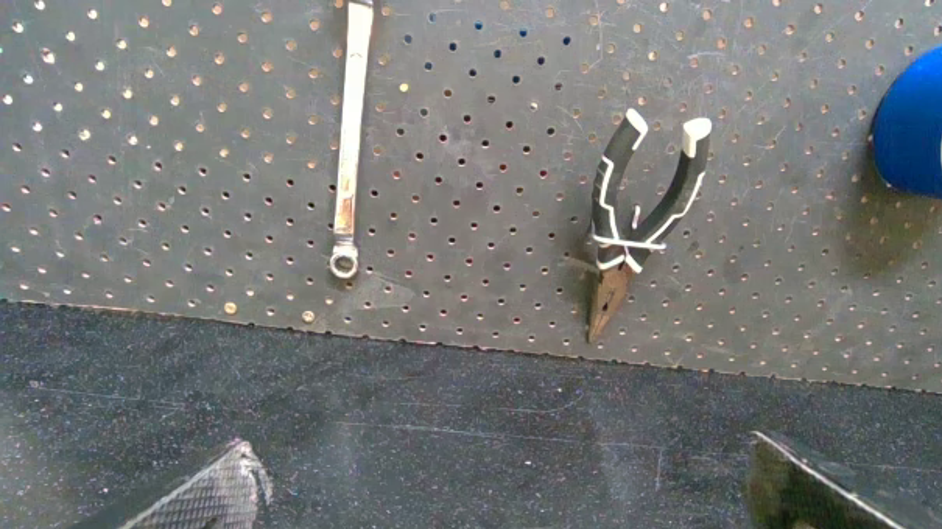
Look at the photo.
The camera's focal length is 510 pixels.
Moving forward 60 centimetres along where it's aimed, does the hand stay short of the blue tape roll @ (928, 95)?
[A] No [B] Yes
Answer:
A
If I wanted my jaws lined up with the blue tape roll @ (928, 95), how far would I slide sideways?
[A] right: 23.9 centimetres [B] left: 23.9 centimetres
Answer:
A
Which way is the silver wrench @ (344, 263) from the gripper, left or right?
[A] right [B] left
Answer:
B
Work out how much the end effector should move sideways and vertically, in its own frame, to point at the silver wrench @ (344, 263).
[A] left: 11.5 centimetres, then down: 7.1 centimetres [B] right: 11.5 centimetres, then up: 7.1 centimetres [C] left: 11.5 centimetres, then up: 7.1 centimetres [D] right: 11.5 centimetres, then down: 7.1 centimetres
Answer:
A
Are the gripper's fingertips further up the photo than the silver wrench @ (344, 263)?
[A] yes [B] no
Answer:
B
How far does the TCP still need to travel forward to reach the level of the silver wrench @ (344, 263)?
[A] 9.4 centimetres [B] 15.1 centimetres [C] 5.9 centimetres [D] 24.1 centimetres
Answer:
D
